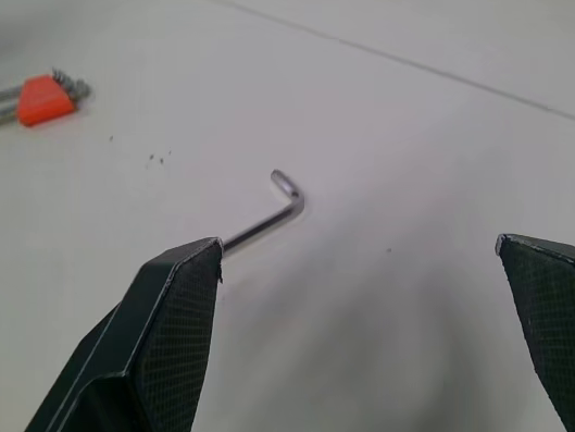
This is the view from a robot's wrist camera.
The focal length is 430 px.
> For this image, determine the depth of point (x=470, y=420). I need it in centimetres. No need to be exact. Number only.
12
> For this image, determine the depth of point (x=170, y=416). I need it in centimetres. No need to be exact. Number only.
7
> For this image, determine the depth of point (x=207, y=344). I need it in centimetres. No need to be exact. Number only.
9
> For this image, determine the depth of point (x=171, y=408). I need it in centimetres. No need to be exact. Number only.
7
